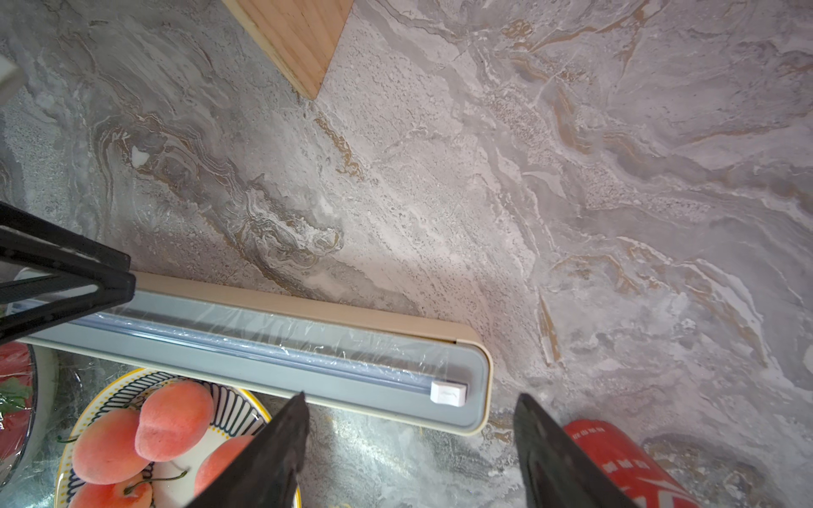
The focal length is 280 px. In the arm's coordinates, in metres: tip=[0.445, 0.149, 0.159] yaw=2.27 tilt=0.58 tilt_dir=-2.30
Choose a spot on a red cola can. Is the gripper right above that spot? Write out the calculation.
Red cola can: at (625, 462)
Spot straight below the gripper: (420, 352)
Offset right in the image ≈ 0.118 m
Offset up in the image ≈ -0.056 m
Image right, in the arm's axes = (cos(yaw), sin(yaw)) = (cos(2.27), sin(2.27)) = (-0.644, 0.765)
Image up, in the arm's axes = (-sin(yaw), cos(yaw)) = (-0.765, -0.644)
Move = offset right * image right + offset up * image up = 0.118 * (-0.644, 0.765) + (-0.056) * (-0.765, -0.644) = (-0.033, 0.126) m
Goal = tip + move = (0.445, 0.149) + (-0.033, 0.126) = (0.412, 0.275) m
Distance to move = sqrt((-0.033)^2 + 0.126^2) = 0.130 m
Lined up (within 0.02 m)? 0.130 >= 0.02, so no
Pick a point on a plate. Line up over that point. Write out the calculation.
Plate: at (241, 415)
Spot straight below the gripper: (420, 352)
Offset right in the image ≈ -0.155 m
Offset up in the image ≈ -0.065 m
Image right, in the arm's axes = (cos(yaw), sin(yaw)) = (cos(2.27), sin(2.27)) = (-0.644, 0.765)
Image up, in the arm's axes = (-sin(yaw), cos(yaw)) = (-0.765, -0.644)
Move = offset right * image right + offset up * image up = -0.155 * (-0.644, 0.765) + (-0.065) * (-0.765, -0.644) = (0.150, -0.077) m
Goal = tip + move = (0.445, 0.149) + (0.150, -0.077) = (0.595, 0.072) m
Distance to move = sqrt(0.150^2 + (-0.077)^2) = 0.169 m
Already lined up (within 0.02 m)? 0.169 >= 0.02, so no
